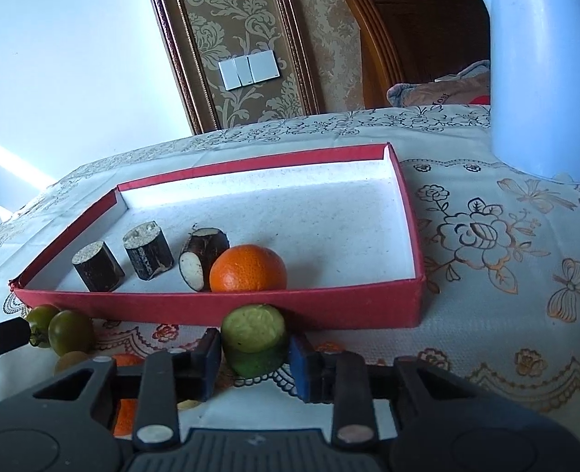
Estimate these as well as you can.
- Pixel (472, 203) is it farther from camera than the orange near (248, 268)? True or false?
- true
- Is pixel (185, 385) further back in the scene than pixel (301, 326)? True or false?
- false
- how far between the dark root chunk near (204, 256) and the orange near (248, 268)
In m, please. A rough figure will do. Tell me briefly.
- Roughly 0.04 m.
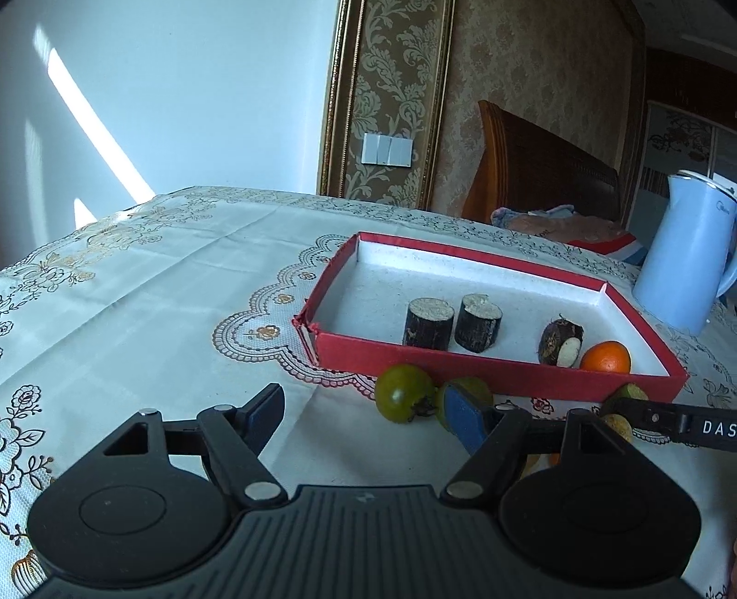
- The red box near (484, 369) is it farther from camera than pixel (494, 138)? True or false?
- false
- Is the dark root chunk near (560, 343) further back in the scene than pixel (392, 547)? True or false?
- true
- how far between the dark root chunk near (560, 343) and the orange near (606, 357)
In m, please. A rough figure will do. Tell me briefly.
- Roughly 0.04 m.
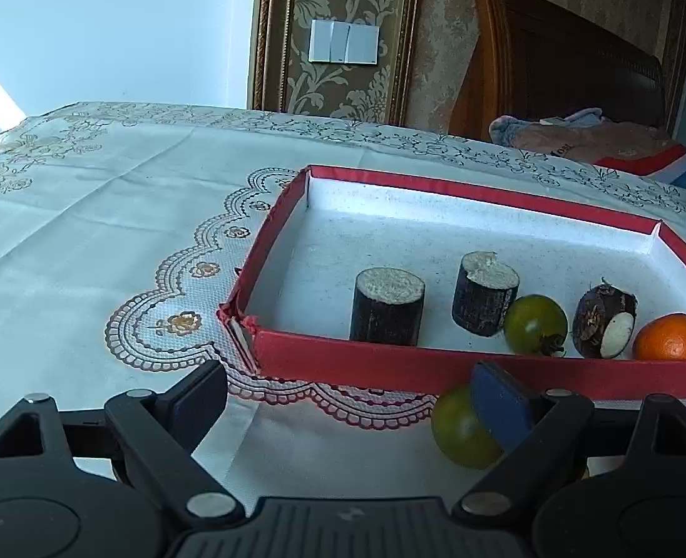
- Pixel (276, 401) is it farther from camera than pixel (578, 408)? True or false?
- true
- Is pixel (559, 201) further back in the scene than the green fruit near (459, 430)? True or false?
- true
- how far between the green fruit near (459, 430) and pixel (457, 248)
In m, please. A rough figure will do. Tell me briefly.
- Roughly 0.18 m.
